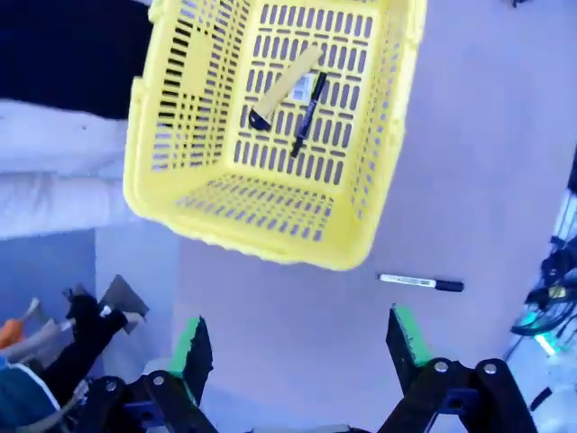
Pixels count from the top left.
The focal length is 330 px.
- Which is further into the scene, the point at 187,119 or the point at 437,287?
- the point at 437,287
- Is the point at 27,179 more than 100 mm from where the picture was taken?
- yep
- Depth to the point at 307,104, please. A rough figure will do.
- 433 mm
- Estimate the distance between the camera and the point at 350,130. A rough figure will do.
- 435 mm
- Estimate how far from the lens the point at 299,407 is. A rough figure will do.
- 573 mm
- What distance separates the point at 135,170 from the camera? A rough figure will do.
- 314 mm
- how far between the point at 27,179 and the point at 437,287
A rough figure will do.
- 600 mm
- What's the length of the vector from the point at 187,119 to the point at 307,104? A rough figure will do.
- 168 mm
